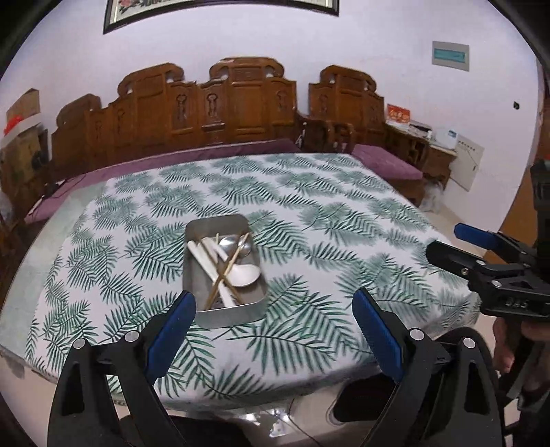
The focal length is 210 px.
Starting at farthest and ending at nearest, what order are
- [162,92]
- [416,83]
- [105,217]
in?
[416,83]
[162,92]
[105,217]

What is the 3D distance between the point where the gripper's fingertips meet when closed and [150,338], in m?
0.080

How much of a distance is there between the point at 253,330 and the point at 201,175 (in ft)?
1.873

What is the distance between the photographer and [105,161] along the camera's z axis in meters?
1.149

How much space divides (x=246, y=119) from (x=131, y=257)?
126.3 cm

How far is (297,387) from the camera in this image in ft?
0.765

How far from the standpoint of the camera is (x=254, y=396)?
0.222 meters

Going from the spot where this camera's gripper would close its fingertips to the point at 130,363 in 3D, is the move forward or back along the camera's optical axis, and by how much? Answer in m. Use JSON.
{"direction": "back", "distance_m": 0.075}

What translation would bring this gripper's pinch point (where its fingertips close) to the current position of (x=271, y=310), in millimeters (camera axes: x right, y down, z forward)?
(-4, 85, 187)

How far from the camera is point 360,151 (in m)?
1.297

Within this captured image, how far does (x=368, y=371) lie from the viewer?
0.900ft

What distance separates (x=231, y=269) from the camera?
1.175 ft

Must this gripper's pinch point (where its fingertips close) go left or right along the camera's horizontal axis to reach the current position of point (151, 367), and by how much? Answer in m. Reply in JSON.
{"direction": "left", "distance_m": 0.049}

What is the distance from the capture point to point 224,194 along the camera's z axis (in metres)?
0.586

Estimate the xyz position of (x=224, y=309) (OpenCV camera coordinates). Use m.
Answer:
(-0.065, 0.098, 0.257)

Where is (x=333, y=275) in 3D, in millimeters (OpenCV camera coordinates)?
(109, 77, 374)

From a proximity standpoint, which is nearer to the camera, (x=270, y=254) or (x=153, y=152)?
(x=270, y=254)

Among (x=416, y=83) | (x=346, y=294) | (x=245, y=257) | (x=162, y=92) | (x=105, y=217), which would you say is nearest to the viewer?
(x=346, y=294)

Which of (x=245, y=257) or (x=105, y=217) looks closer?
(x=245, y=257)

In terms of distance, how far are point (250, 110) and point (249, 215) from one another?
1134 millimetres

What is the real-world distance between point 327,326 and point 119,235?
517mm

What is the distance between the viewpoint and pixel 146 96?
3.445 feet

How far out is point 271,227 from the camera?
47.7cm

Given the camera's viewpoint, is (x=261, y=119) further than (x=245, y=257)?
Yes

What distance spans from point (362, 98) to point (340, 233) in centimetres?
153.4

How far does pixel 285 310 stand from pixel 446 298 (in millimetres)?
344

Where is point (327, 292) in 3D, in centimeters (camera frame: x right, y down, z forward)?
(9.1, 10.1, 34.5)
